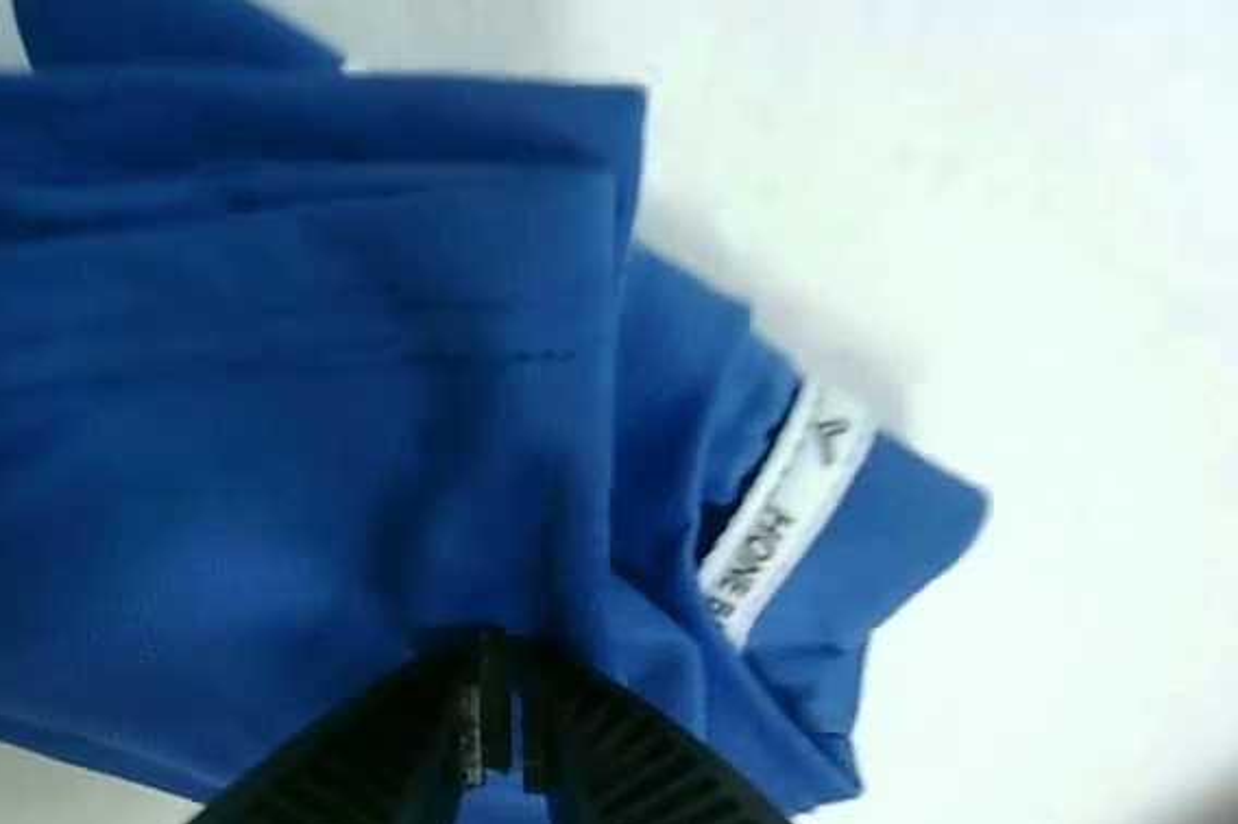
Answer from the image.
Q1. Would the NumPy slice img[:, img.shape[1] // 2:] include the part of the shirt @ (238, 393)?
A1. no

Q2. After spinning the image a full circle, would the shirt @ (238, 393) lie left or right of centre?
A2. left

